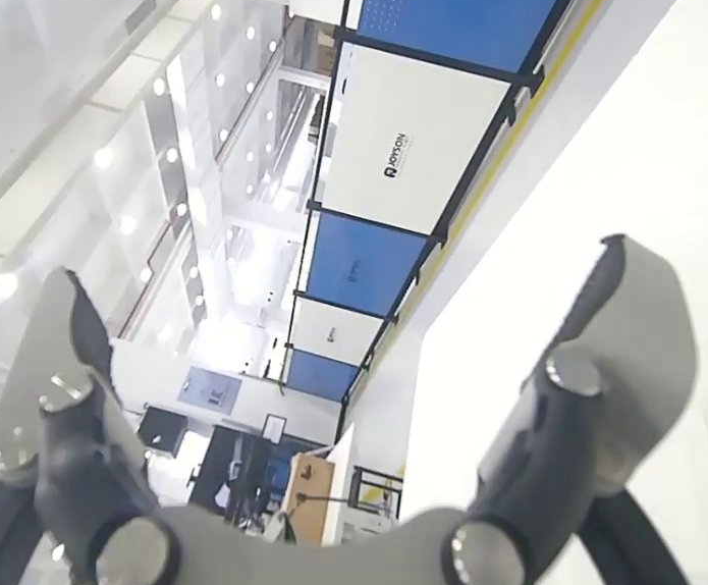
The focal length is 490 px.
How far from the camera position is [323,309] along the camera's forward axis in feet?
14.432

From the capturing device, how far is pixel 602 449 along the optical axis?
7.9 cm

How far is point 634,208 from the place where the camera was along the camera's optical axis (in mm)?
356

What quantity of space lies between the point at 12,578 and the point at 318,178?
3.195 meters

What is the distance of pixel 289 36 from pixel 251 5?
57.3 centimetres

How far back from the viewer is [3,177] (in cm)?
354.9

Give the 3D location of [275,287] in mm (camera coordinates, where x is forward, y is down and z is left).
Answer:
(5688, -106, 943)

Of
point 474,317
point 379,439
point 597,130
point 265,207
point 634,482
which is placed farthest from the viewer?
point 265,207

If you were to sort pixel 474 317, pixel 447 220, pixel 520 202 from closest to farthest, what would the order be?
pixel 474 317 < pixel 520 202 < pixel 447 220

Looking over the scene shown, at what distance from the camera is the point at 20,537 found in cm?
7.4

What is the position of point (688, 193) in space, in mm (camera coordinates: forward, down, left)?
(303, -67, -215)

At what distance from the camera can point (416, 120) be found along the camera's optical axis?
103.09 inches

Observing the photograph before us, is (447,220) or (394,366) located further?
(394,366)

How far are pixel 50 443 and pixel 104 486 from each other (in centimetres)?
1.3

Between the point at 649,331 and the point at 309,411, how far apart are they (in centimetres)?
551.6

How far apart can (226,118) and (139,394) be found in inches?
139.02

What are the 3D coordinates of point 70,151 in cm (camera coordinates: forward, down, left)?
(371.6, -124.4, 244.6)

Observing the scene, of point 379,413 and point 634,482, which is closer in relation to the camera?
point 634,482

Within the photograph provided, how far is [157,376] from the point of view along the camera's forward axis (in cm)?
554.1

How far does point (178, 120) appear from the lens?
15.976 feet

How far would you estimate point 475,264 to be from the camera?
2589 millimetres

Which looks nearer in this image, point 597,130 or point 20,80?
point 597,130

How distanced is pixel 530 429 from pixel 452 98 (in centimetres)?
269.2
